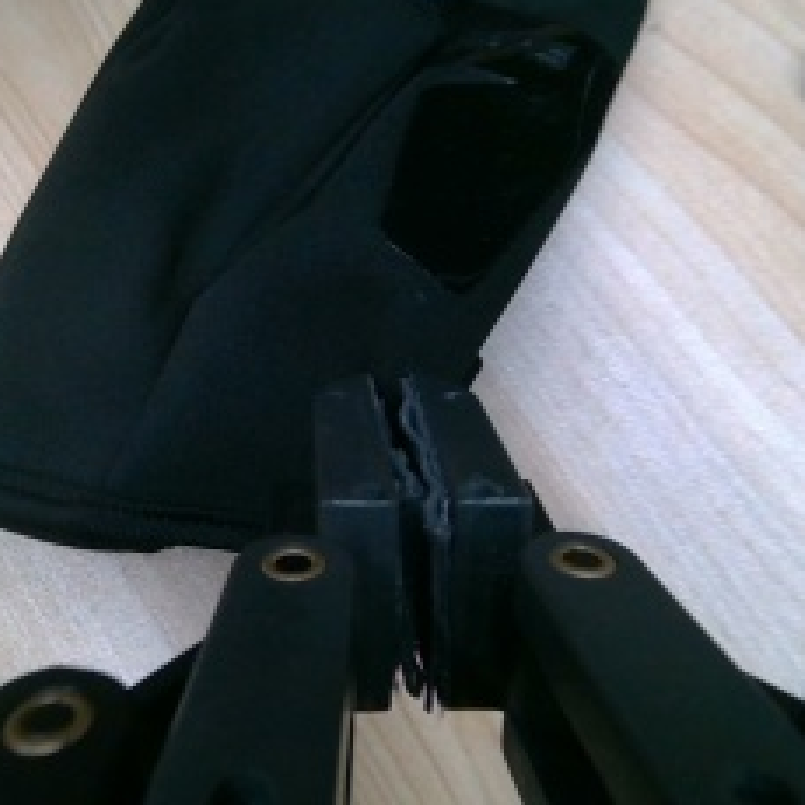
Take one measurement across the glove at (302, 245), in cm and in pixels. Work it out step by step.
Physical span ≈ 9.1 cm
Opposite edges: (70, 124), (482, 340)
Apparent span = √((482 − 70)² + (340 − 124)²) = 465 px
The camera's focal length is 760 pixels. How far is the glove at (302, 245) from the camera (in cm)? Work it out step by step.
Distance from the camera = focal length × physical span / apparent span = 760 × 9.1 / 465 = 14.9 cm
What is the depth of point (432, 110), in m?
0.147
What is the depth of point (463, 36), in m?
0.151
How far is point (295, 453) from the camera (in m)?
0.121
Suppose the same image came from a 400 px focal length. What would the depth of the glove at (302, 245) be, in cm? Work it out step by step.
Distance from the camera = focal length × physical span / apparent span = 400 × 9.1 / 465 = 7.8 cm
